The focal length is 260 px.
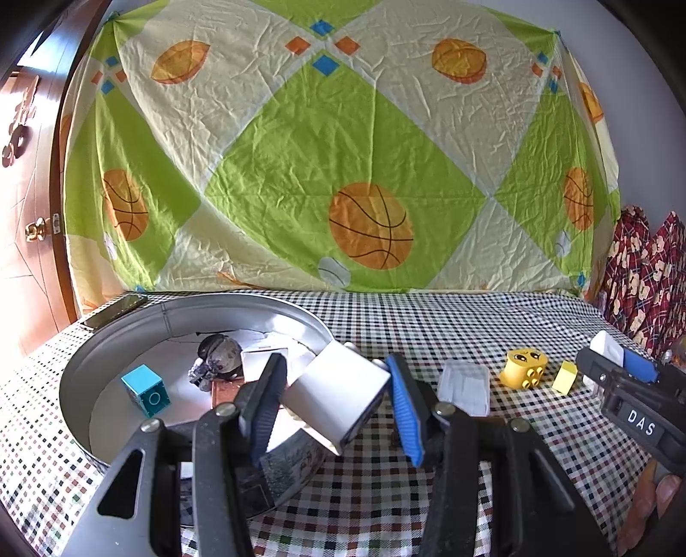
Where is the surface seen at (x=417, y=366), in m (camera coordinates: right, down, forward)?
(0.096, 0.087, 0.290)

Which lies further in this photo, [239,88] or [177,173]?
[177,173]

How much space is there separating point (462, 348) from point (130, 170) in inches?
27.10

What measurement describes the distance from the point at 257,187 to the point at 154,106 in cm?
31.0

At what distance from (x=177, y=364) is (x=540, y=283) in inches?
28.15

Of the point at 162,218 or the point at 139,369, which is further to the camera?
the point at 162,218

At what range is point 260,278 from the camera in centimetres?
50.2

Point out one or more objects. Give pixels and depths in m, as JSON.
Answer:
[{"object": "cookie tin", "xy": [129, 326], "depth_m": 0.249}, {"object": "white block", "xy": [339, 399], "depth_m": 0.097}]

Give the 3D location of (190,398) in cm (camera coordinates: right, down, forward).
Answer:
(-14.3, 10.4, 21.5)

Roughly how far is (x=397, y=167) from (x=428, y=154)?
0.214 ft

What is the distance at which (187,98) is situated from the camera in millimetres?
334

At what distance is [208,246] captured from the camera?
464mm

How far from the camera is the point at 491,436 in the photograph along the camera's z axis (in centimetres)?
6.4

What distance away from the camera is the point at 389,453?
0.583 ft

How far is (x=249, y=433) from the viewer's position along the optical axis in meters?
0.068

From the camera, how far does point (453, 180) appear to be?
1.368 feet

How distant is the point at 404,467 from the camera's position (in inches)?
6.42

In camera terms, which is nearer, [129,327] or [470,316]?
[129,327]
